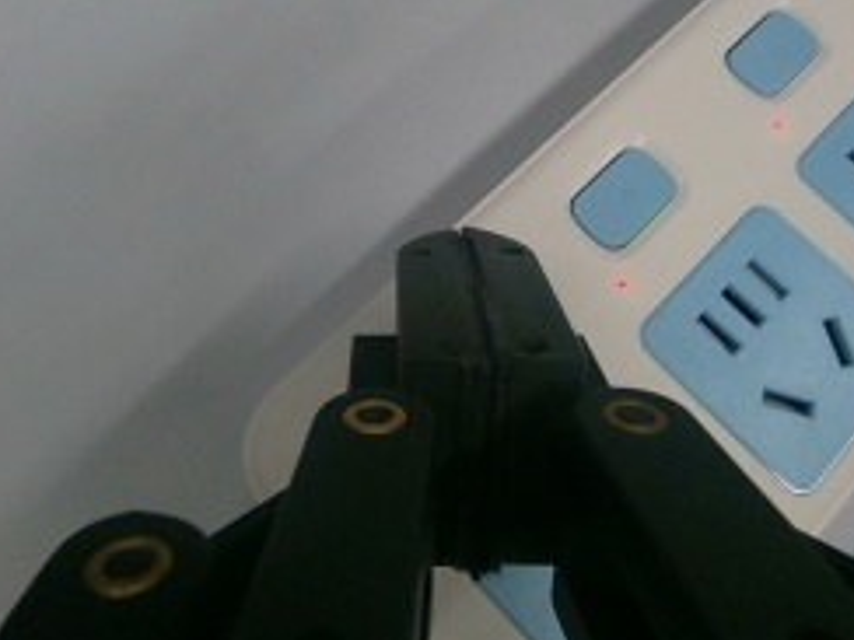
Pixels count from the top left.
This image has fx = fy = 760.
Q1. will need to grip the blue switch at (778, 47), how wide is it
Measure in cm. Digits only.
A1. 1.2

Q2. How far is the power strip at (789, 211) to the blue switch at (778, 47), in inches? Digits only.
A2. 1.3

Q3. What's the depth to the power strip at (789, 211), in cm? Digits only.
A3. 12.6

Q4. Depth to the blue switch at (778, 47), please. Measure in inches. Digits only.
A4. 5.4

